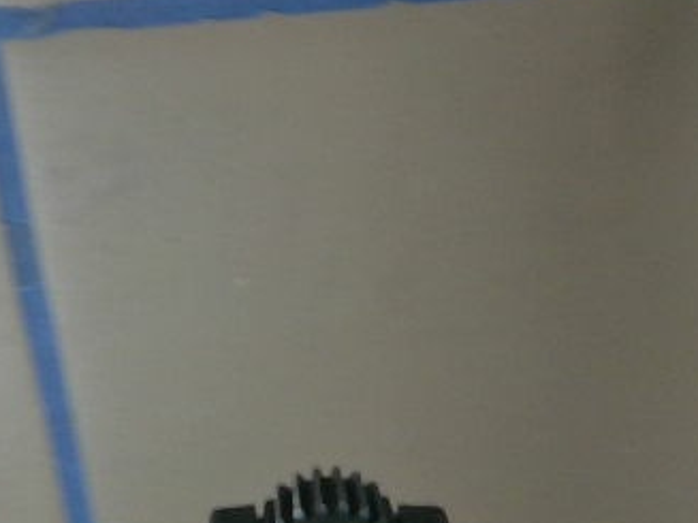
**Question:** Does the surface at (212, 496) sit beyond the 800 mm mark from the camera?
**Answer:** no

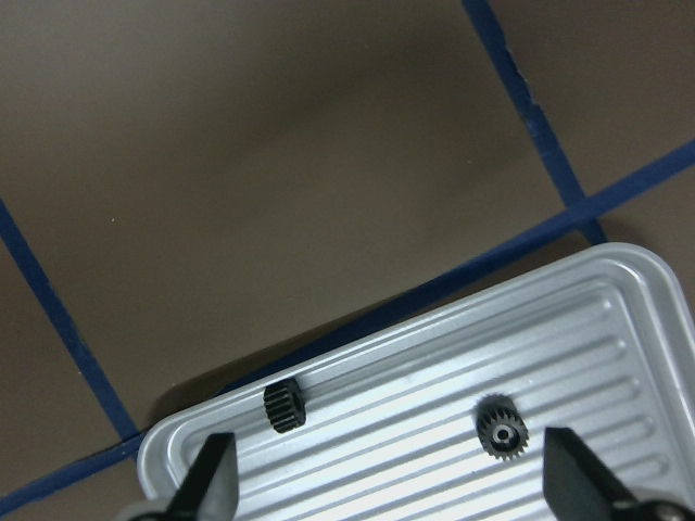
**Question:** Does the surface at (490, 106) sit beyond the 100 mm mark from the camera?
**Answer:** yes

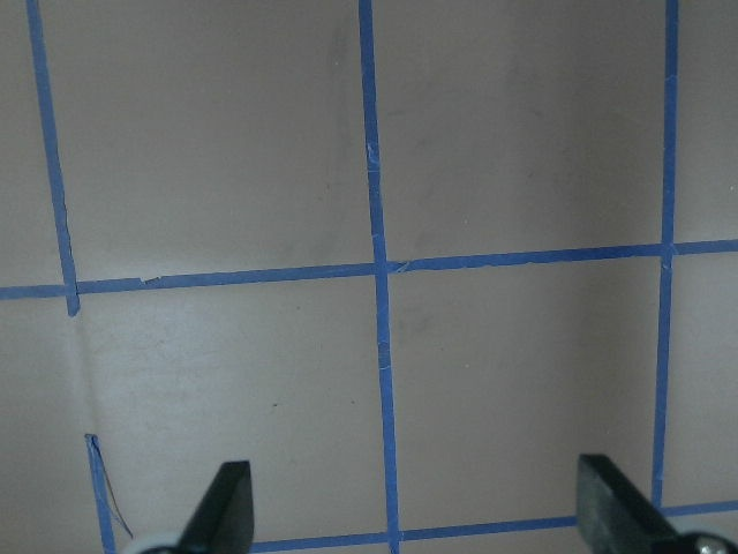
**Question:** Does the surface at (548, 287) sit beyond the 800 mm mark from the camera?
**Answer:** no

